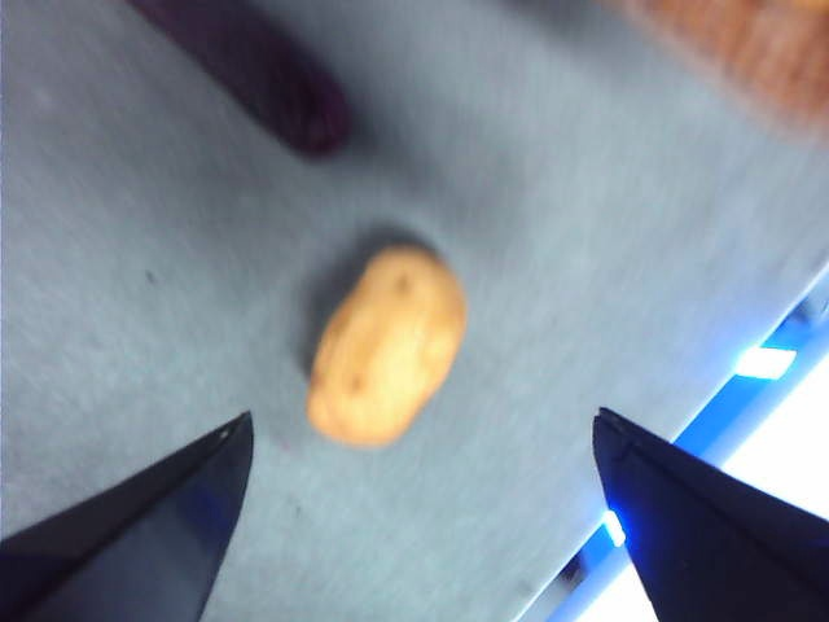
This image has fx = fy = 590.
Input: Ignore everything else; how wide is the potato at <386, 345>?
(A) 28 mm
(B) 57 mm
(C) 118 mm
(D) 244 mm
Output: (B)
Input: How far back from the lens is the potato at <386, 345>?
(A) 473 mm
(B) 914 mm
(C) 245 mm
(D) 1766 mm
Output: (C)
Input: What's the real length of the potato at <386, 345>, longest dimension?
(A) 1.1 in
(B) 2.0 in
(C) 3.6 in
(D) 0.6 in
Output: (C)
